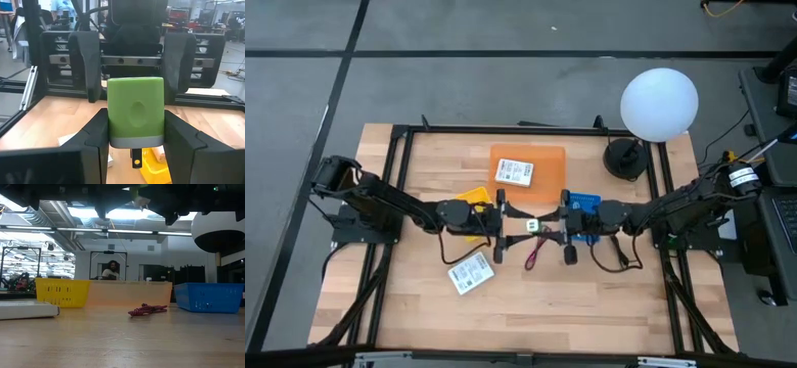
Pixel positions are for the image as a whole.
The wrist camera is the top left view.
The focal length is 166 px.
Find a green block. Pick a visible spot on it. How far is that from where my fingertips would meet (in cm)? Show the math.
Where the fingertips would meet: pixel (139, 119), depth ≈ 10.9 cm
Green block: pixel (136, 117), depth ≈ 8.3 cm
Ahead = object depth − fingertip depth = 8.3 − 10.9 = -2.6 cm
Right of the fingertips ≈ -0.4 cm
Down from the fingertips ≈ -0.6 cm
Total distance = √(ahead² + right² + down²) = √((-2.6)² + (-0.4)² + (-0.6)²) = 2.7 cm
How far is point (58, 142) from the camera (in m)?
0.384
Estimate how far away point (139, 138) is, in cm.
8.4
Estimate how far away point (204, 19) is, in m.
4.415
